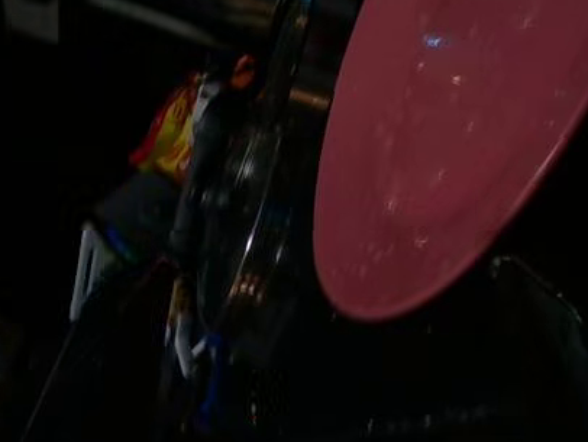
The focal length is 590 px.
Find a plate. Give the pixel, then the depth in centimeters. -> x=478, y=77, 21.1cm
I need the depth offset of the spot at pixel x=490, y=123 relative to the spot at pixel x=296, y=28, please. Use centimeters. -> -23.2cm
